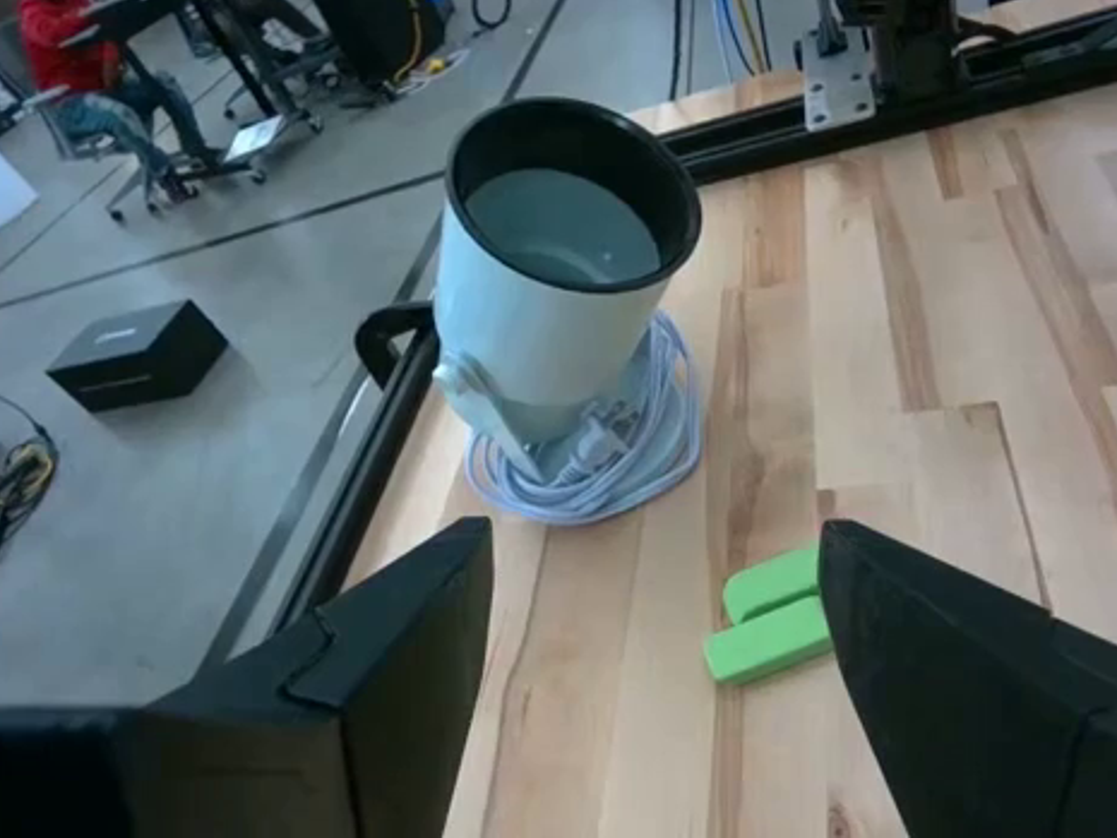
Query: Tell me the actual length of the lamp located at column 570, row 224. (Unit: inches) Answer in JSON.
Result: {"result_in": 8.2}
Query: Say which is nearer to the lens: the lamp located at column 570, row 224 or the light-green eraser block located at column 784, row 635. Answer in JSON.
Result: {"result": "light-green eraser block"}
